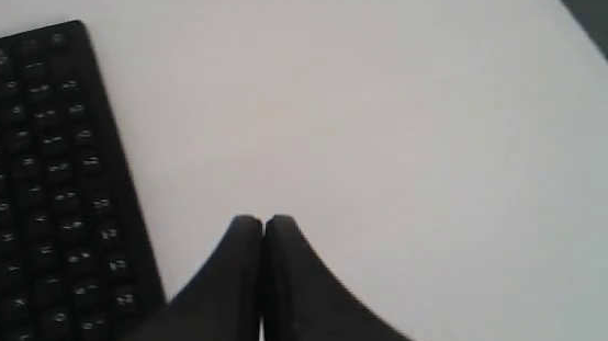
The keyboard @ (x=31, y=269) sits 9.1in from the gripper's fingertips.
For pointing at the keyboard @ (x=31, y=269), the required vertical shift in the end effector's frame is down.
